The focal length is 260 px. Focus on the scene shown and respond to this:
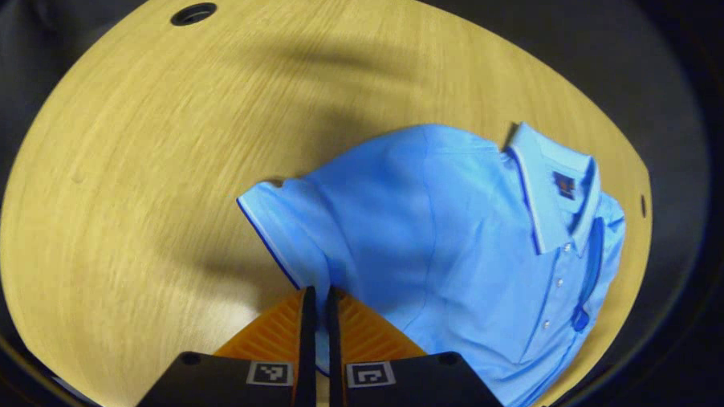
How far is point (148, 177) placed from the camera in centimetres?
13.3

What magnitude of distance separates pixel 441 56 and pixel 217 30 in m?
0.22

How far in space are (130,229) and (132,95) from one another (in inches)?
5.30

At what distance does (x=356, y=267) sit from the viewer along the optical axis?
0.15 m

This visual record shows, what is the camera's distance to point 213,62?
0.16 meters

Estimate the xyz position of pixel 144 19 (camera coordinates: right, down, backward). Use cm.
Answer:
(-25.8, -25.9, -14.5)

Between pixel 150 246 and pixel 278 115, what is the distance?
5.44 inches

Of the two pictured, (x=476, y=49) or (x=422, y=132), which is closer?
(x=422, y=132)

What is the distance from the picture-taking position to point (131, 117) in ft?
0.44

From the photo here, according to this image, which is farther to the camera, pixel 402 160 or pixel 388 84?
pixel 388 84

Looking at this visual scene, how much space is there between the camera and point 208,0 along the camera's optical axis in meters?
0.17

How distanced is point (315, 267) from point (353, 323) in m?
0.05

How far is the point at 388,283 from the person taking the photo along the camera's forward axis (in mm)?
150

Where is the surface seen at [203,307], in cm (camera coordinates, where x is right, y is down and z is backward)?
(-9.7, 8.0, -13.0)

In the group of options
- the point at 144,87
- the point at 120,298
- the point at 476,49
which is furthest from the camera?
the point at 476,49

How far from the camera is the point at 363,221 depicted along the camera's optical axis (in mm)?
153

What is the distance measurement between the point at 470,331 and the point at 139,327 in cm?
24.1

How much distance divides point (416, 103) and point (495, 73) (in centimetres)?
12.7

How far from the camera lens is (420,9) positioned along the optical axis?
217 millimetres

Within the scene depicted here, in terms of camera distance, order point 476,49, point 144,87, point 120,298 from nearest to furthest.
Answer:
point 120,298 → point 144,87 → point 476,49

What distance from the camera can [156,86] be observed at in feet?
0.47

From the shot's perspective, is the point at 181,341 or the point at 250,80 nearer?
the point at 181,341

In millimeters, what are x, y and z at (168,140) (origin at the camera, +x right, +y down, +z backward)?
(-138, -50, -140)
